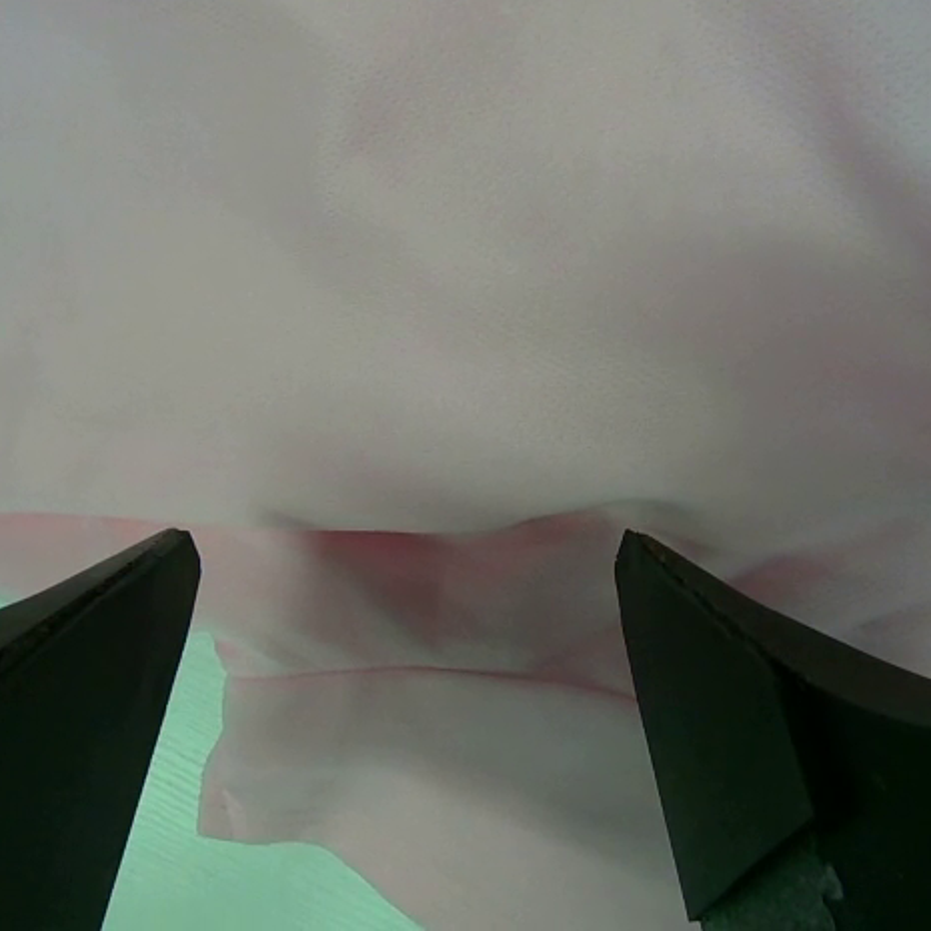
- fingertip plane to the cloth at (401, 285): 0.05 m
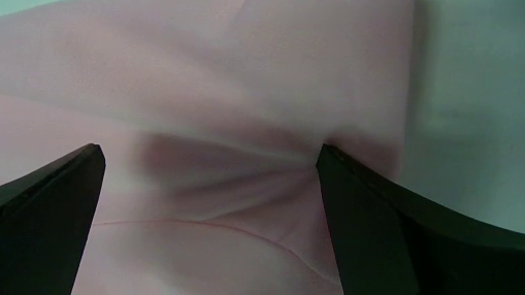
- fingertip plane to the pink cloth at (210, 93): 0.02 m
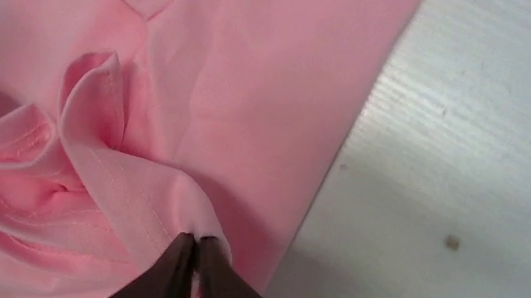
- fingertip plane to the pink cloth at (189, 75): 0.09 m
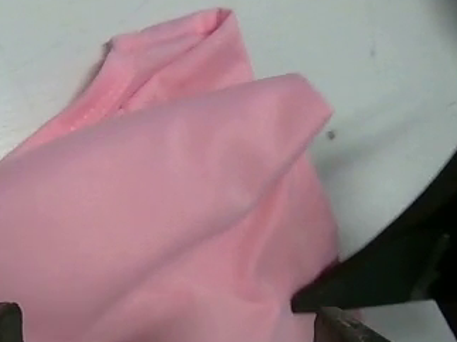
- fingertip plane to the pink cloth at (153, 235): 0.07 m
